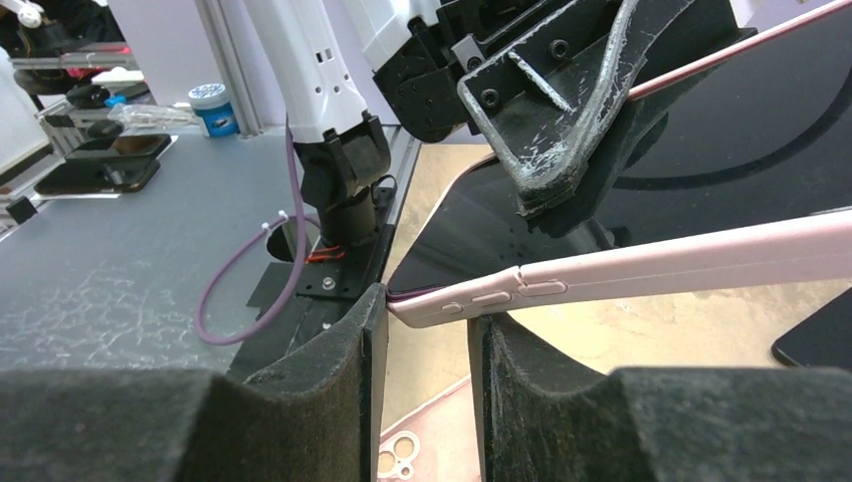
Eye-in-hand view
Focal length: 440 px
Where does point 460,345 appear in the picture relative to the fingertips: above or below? below
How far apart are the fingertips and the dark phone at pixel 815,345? 402 millimetres
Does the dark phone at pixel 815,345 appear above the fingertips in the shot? no
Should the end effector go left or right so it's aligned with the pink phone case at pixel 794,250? right
